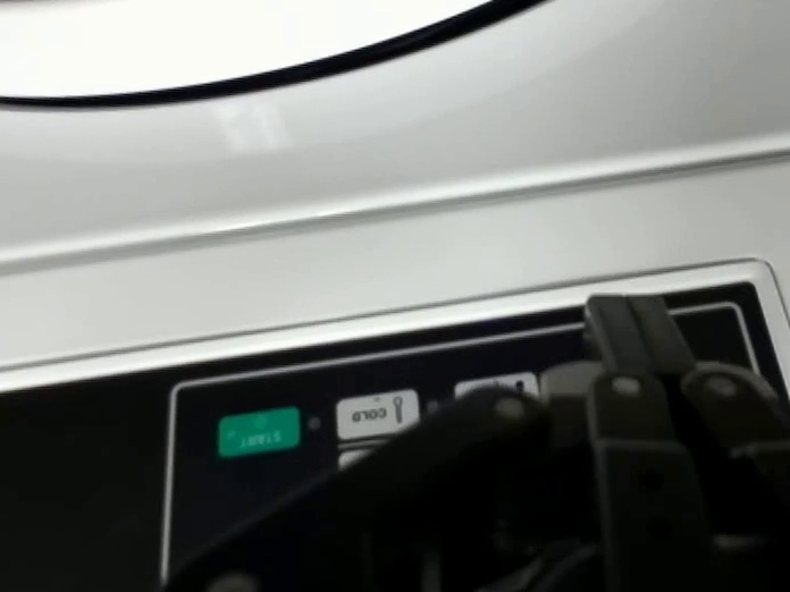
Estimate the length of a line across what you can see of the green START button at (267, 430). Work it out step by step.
True size ≈ 2.4 cm
Edge pixels: (217, 439), (300, 425)
Size in pixels = √((300 - 217)² + (439 - 425)²) = 84 px
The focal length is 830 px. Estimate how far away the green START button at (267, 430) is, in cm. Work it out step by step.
Distance = focal length × true size / size in pixels = 830 × 2.4 / 84 = 23.7 cm
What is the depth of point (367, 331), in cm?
25.0
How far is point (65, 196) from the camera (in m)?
0.294
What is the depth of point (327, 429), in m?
0.235
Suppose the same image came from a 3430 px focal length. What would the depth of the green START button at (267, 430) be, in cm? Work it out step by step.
Distance = focal length × true size / size in pixels = 3430 × 2.4 / 84 = 98.0 cm
